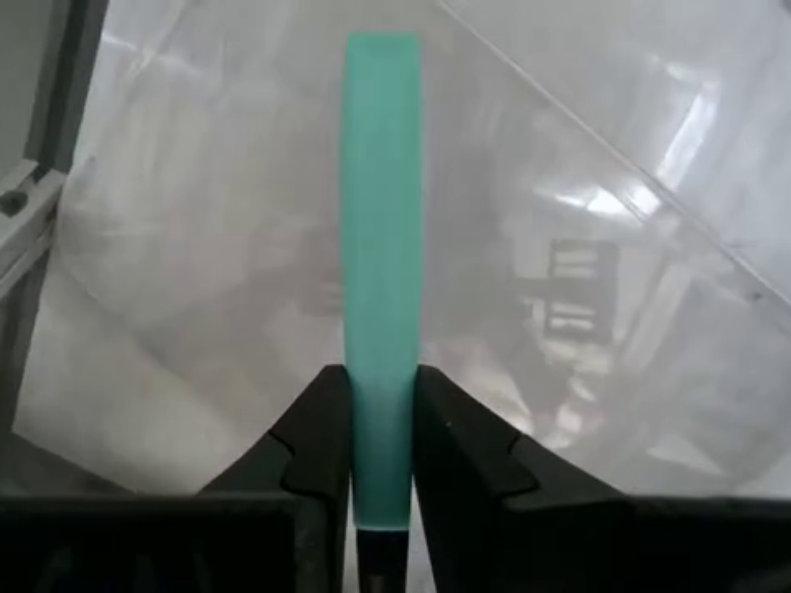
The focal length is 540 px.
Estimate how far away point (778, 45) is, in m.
0.137
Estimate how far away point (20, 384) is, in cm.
21.0
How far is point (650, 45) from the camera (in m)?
0.143
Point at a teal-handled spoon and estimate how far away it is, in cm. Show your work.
Position in the image: (383, 247)
Edge pixels: (345, 312), (419, 312)
Apparent size = 419 - 345 = 74 px
Actual size ~ 1.3 cm
Distance = focal length * actual size / apparent size = 540 * 1.3 / 74 = 9.5 cm
